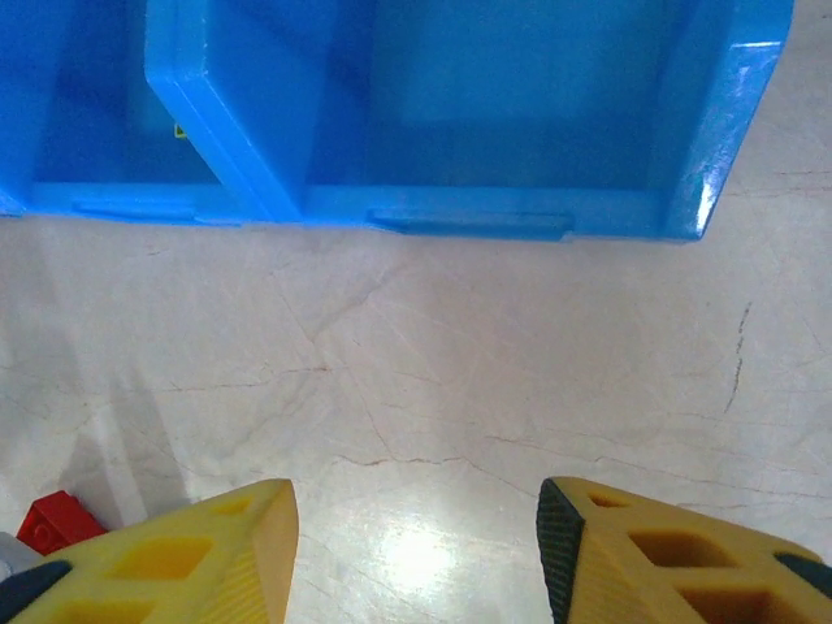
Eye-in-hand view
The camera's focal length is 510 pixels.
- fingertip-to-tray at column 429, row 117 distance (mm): 191
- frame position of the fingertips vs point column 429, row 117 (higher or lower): lower
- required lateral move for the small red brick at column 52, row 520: left
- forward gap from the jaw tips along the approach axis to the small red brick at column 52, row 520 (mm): 147
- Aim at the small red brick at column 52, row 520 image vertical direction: down
